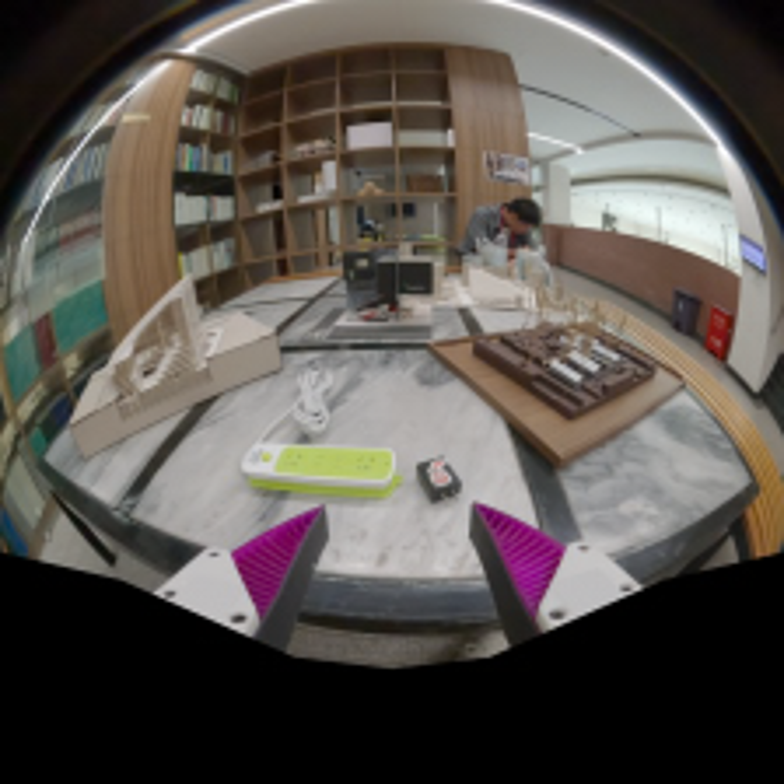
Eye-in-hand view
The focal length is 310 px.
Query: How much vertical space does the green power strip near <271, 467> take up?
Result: Its top is 3.1cm up.
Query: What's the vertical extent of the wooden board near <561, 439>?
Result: It stands 2.0cm high.
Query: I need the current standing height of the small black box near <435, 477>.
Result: I'd say 2.3cm.
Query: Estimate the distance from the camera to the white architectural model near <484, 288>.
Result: I'd say 116.3cm.
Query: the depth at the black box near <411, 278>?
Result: Somewhere near 79.0cm.
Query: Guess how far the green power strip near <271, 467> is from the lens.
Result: Estimated at 35.2cm.
